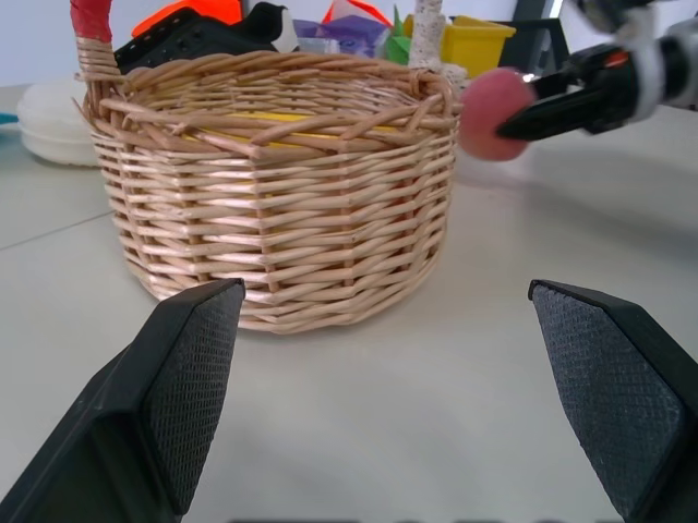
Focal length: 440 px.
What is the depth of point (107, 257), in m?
0.27
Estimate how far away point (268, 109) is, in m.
0.33
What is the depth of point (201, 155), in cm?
16.7
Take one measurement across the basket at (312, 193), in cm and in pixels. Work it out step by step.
Actual size ≈ 17.8 cm
Edges: (95, 146), (445, 223)
Size in the image = √((445 − 95)² + (223 − 146)²) = 358 px
